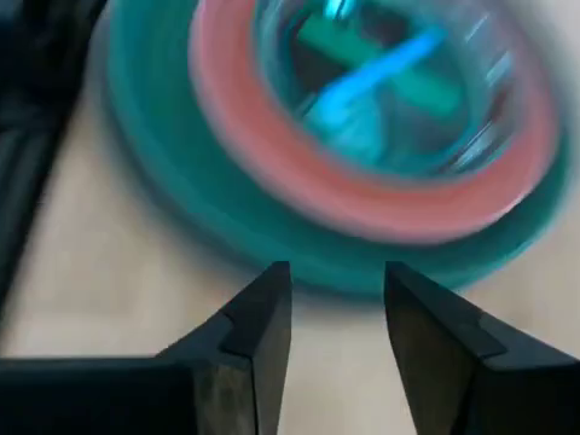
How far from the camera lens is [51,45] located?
0.609ft

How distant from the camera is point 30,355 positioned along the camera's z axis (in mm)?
169

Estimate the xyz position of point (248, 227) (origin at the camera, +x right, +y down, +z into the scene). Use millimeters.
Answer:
(-18, 4, 171)

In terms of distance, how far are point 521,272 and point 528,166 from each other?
0.069 metres

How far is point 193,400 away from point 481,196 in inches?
7.91

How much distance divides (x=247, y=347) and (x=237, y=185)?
0.126 m

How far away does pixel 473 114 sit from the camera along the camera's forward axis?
9.09 inches

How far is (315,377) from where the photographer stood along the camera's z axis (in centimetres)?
18.9

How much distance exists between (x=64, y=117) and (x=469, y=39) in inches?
9.25

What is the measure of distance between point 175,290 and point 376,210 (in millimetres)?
104

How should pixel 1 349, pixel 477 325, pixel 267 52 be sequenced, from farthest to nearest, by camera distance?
pixel 267 52 → pixel 1 349 → pixel 477 325

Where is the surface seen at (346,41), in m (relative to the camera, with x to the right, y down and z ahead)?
(0.033, -0.104, 0.232)

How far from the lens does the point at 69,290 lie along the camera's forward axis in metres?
0.182

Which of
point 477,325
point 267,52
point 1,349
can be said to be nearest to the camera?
point 477,325

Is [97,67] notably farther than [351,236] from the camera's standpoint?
Yes

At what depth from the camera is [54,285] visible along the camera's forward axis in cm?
18.1

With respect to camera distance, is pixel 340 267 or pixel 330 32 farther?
pixel 330 32

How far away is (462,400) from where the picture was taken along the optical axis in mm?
67

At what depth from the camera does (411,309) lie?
0.286ft

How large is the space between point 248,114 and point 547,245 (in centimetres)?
20.8

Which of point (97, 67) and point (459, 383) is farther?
point (97, 67)

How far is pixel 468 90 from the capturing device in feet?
0.768

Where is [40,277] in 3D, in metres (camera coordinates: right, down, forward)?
(-0.114, 0.027, 0.182)
